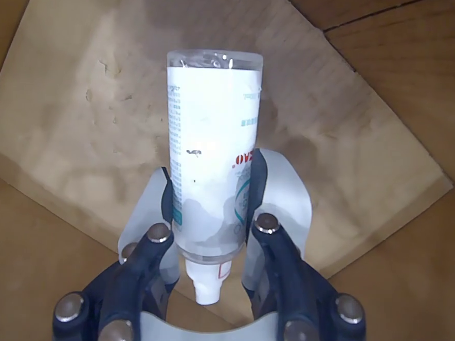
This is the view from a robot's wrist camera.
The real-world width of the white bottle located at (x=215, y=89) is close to 3 centimetres.
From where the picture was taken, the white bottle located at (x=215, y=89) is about 8 centimetres away.
